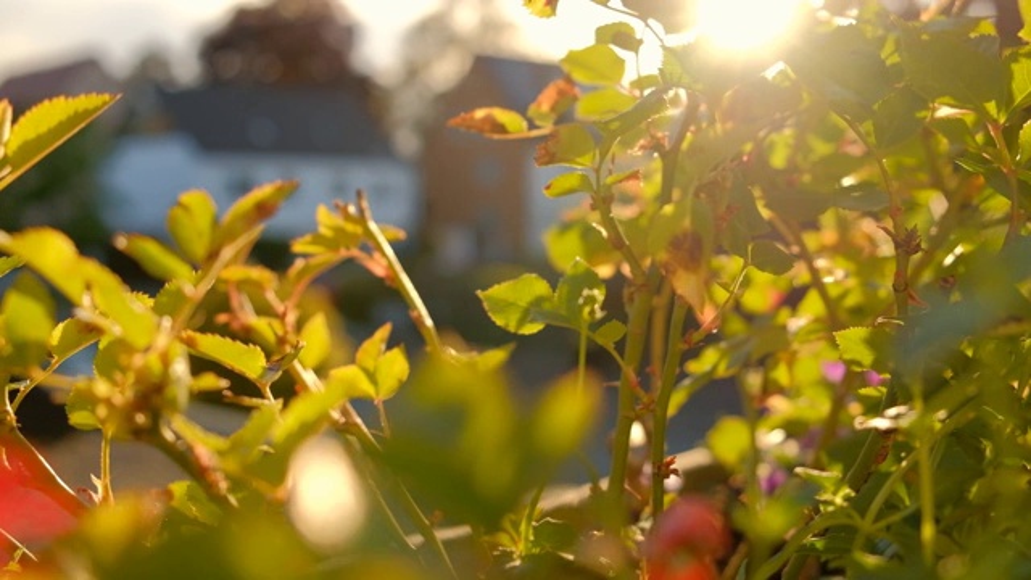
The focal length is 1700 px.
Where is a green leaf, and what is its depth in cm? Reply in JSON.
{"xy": [960, 71], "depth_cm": 84.4}
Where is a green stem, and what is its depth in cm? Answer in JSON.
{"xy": [629, 393], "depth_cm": 85.5}
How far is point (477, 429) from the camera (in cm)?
81.1
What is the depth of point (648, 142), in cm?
85.7
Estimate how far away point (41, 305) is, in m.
0.82
